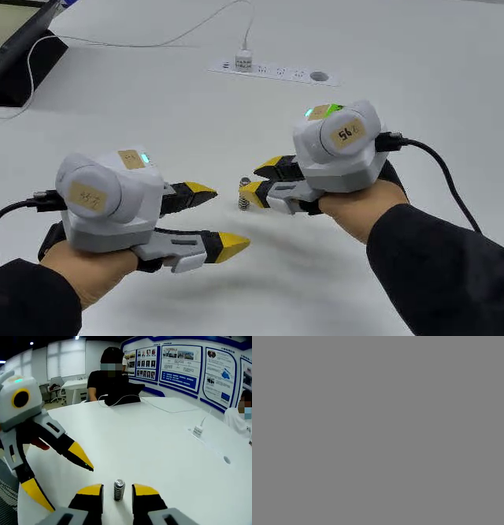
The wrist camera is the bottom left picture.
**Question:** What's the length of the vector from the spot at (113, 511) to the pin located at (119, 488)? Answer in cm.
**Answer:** Best guess: 5 cm.

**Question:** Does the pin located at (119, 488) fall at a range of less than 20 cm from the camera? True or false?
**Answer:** True.

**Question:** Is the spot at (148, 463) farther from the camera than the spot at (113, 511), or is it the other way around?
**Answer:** It would be the spot at (148, 463).

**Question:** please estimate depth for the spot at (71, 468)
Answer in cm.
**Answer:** Around 20 cm.

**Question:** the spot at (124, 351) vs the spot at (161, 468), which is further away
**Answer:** The spot at (124, 351) lies farther out.

